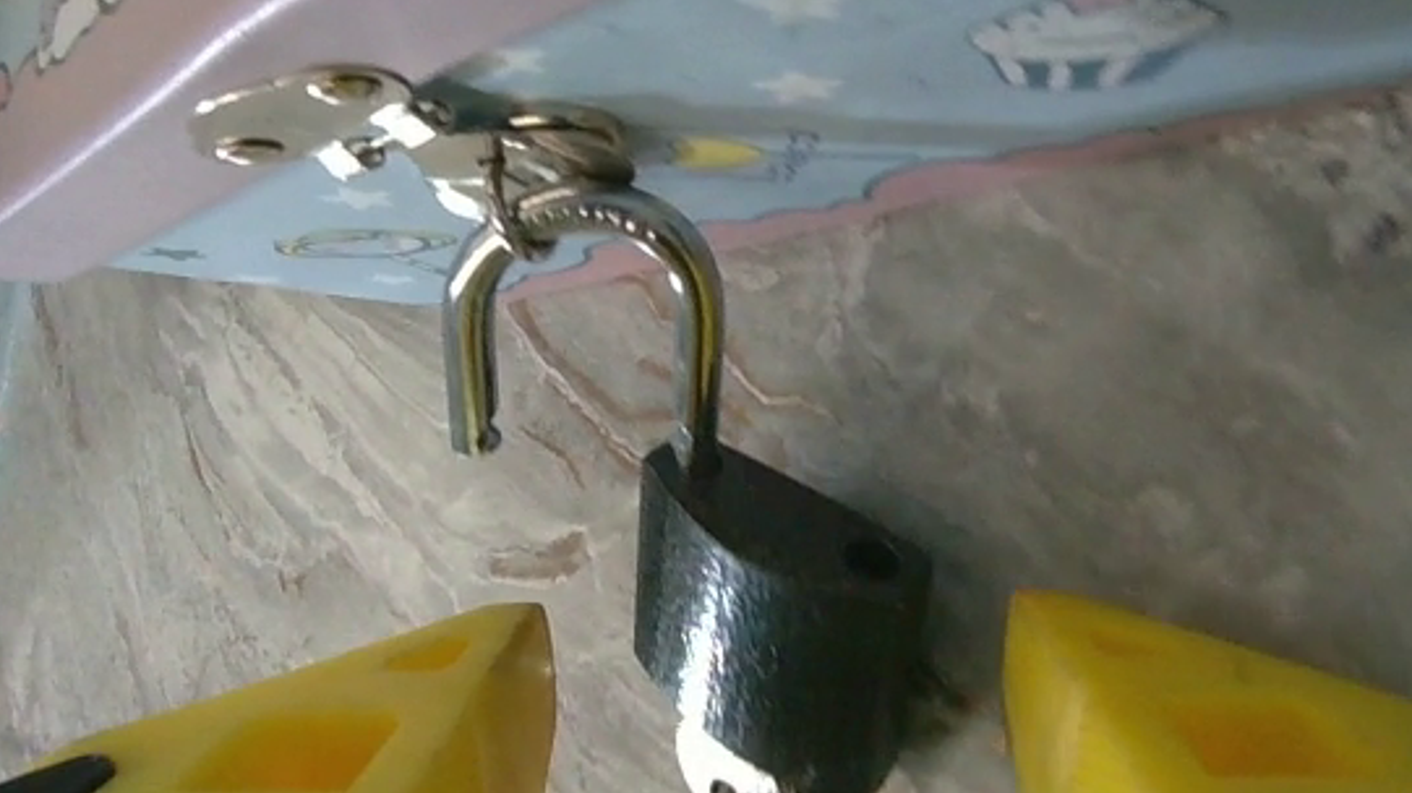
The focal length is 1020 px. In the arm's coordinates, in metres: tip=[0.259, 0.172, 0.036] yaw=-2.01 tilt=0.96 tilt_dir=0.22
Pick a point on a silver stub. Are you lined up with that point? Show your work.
Silver stub: pixel (713, 770)
Where the gripper would land if lowered straight down: (784, 646)
Error right in the image ≈ -0.018 m
Error up in the image ≈ -0.015 m
Image right, in the arm's axes = (cos(yaw), sin(yaw)) = (cos(-2.01), sin(-2.01)) = (-0.425, -0.905)
Image up, in the arm's axes = (-sin(yaw), cos(yaw)) = (0.905, -0.425)
Move = error right × image right + error up × image up = -0.018 × (-0.425, -0.905) + (-0.015) × (0.905, -0.425) = (-0.006, 0.023) m
New position = tip + move = (0.259, 0.172) + (-0.006, 0.023) = (0.253, 0.195) m
Distance to move = √((-0.006)² + 0.023²) = 0.024 m
Lined up (within 0.02 m)? 0.024 ≥ 0.02, so no
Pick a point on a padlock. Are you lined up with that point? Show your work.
Padlock: pixel (779, 622)
Where the gripper would land if lowered straight down: (784, 646)
Error right in the image ≈ -0.001 m
Error up in the image ≈ 0.002 m
Image right, in the arm's axes = (cos(yaw), sin(yaw)) = (cos(-2.01), sin(-2.01)) = (-0.425, -0.905)
Image up, in the arm's axes = (-sin(yaw), cos(yaw)) = (0.905, -0.425)
Move = error right × image right + error up × image up = -0.001 × (-0.425, -0.905) + 0.002 × (0.905, -0.425) = (0.002, 0.000) m
New position = tip + move = (0.259, 0.172) + (0.002, 0.000) = (0.261, 0.172) m
Distance to move = √(0.002² + 0.000²) = 0.002 m
Lined up (within 0.02 m)? 0.002 < 0.02, so yes
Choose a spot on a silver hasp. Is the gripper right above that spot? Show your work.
Silver hasp: pixel (324, 116)
Where the gripper would land if lowered straight down: (784, 646)
Error right in the image ≈ -0.012 m
Error up in the image ≈ 0.043 m
Image right, in the arm's axes = (cos(yaw), sin(yaw)) = (cos(-2.01), sin(-2.01)) = (-0.425, -0.905)
Image up, in the arm's axes = (-sin(yaw), cos(yaw)) = (0.905, -0.425)
Move = error right × image right + error up × image up = -0.012 × (-0.425, -0.905) + 0.043 × (0.905, -0.425) = (0.044, -0.007) m
New position = tip + move = (0.259, 0.172) + (0.044, -0.007) = (0.303, 0.165) m
Distance to move = √(0.044² + (-0.007)²) = 0.045 m
Lined up (within 0.02 m)? 0.045 ≥ 0.02, so no
